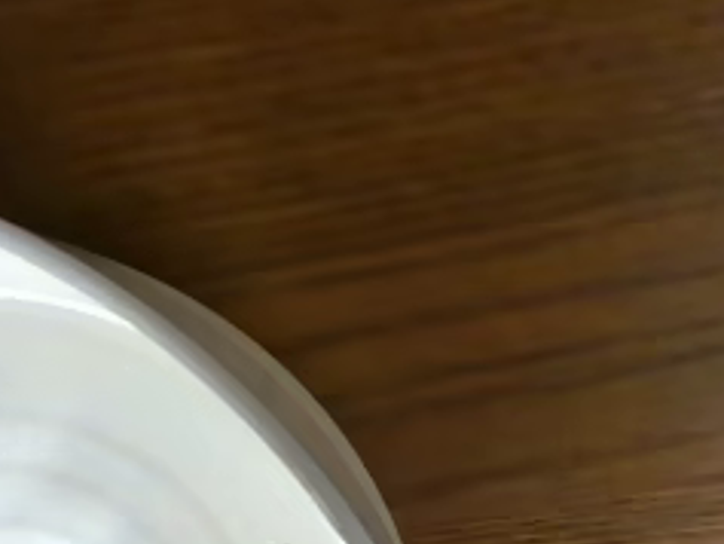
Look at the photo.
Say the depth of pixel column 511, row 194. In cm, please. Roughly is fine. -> 11 cm
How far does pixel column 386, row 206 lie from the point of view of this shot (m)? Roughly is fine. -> 0.11 m
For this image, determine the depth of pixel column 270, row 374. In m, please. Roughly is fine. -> 0.11 m
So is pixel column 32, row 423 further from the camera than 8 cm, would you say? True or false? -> true
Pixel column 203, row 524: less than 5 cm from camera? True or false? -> false
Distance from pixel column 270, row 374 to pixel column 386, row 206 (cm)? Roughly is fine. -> 2 cm
